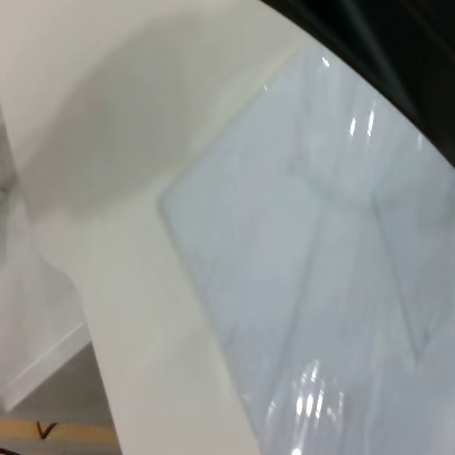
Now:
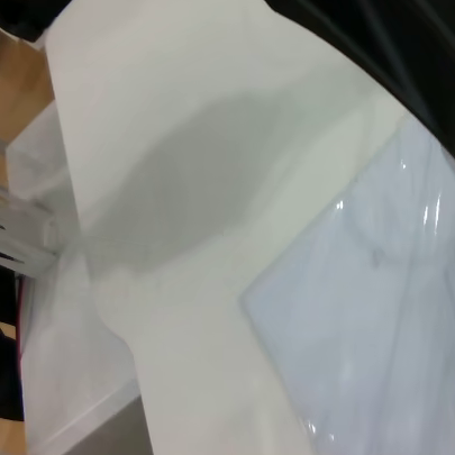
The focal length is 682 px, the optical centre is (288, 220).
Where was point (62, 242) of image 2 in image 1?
[10, 178]
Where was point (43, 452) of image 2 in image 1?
[9, 392]
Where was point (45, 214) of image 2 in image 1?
out of view
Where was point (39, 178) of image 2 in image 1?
out of view
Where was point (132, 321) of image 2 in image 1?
[75, 260]
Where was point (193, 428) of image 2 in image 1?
[147, 369]
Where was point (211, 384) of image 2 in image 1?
[163, 323]
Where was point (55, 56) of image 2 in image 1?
out of view
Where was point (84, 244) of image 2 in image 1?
[20, 178]
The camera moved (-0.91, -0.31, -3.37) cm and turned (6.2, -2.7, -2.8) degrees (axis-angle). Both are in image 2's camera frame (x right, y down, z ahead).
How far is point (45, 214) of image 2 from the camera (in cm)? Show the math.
Same point in image 1: out of view, so can't triangulate
Depth ≈ 115.9 cm
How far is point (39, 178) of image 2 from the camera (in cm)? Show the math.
Same point in image 1: out of view, so can't triangulate
Depth ≈ 124.9 cm
